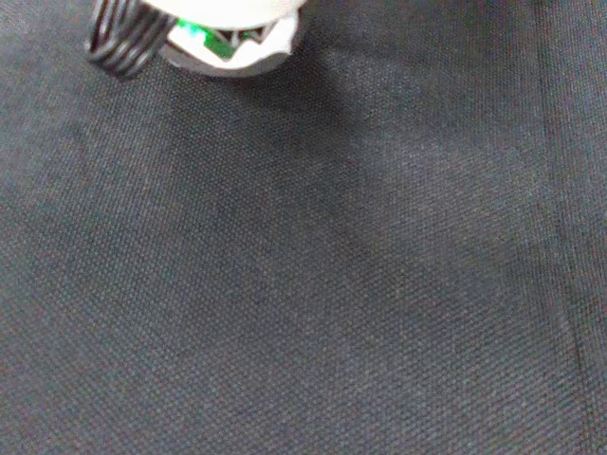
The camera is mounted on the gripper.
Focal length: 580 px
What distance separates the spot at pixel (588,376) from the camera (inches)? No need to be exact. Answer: Somewhere near 4 in.
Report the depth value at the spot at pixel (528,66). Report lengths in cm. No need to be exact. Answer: Maybe 12 cm.
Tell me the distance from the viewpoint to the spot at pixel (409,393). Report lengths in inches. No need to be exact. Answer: 3 in, roughly.
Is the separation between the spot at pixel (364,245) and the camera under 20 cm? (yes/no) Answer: Yes.
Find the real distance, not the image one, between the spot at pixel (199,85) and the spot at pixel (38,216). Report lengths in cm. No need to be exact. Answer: ~4 cm
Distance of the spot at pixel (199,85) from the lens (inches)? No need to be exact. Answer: Maybe 5 in.
